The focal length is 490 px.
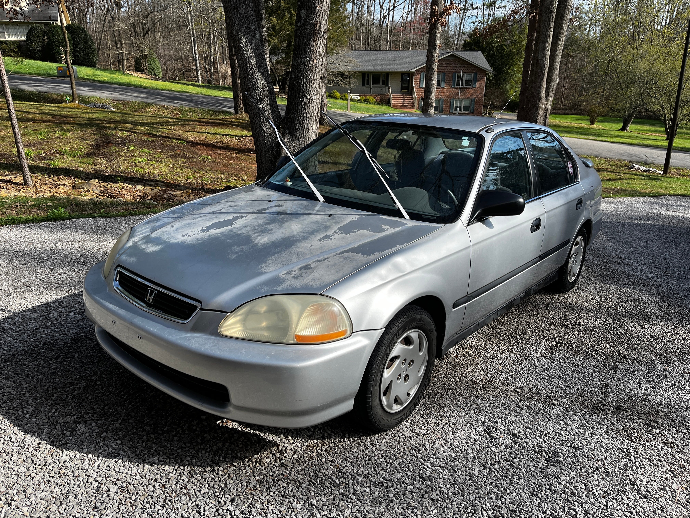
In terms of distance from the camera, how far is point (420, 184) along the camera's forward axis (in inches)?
131

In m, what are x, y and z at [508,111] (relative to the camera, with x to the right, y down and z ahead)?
(16.92, -15.27, 51.03)

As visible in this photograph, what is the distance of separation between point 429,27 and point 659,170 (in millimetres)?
11577

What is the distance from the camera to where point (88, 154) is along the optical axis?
1136 centimetres

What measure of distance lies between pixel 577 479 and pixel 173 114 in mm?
19532

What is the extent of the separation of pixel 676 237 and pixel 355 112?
85.8 ft

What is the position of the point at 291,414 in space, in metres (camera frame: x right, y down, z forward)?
(-0.25, 0.71, 2.25)

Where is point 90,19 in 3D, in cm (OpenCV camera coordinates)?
(-2821, -2652, 5472)

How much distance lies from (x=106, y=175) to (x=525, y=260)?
9.29 meters

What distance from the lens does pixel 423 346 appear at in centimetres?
284

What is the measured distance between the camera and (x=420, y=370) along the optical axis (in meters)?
2.87

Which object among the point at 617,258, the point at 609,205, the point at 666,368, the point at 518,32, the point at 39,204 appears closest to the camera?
the point at 666,368

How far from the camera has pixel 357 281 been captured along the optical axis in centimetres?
238

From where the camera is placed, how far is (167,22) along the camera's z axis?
2112 inches

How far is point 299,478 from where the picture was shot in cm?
241

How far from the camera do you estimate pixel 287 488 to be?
2340 millimetres

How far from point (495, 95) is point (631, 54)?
14.9 meters

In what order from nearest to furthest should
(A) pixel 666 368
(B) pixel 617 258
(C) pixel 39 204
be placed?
(A) pixel 666 368 → (B) pixel 617 258 → (C) pixel 39 204

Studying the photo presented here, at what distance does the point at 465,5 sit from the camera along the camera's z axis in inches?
1646

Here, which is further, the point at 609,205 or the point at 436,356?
the point at 609,205

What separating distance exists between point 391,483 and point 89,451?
1.51 metres

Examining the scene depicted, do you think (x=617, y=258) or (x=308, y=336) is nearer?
(x=308, y=336)

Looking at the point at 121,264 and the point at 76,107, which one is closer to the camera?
the point at 121,264
